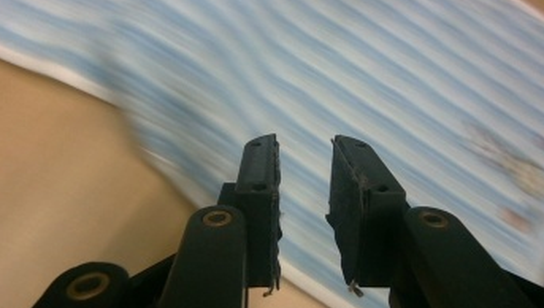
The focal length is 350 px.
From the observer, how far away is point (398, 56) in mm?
224

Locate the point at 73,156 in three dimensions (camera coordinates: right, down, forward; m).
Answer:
(-0.098, 0.001, 0.169)

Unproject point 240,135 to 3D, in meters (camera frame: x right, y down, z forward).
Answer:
(-0.017, -0.010, 0.188)

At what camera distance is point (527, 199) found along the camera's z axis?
212 mm

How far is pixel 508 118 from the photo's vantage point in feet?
0.746

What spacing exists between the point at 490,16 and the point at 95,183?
286mm

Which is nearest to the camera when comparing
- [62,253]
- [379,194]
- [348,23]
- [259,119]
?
[379,194]

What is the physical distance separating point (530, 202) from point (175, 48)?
0.767 feet

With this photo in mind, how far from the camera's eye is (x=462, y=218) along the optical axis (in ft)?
0.652

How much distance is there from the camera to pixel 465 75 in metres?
0.230

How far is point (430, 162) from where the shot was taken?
0.674 ft

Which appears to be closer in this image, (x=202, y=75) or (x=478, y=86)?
(x=202, y=75)

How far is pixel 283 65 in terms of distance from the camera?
0.672ft

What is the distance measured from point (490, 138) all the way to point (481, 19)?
94 millimetres

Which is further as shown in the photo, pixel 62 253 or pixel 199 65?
pixel 199 65

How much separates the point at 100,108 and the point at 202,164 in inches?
2.36

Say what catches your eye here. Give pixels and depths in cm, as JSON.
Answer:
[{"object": "blurred towel", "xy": [381, 67], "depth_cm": 21.9}]

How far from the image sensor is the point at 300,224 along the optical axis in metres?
0.180
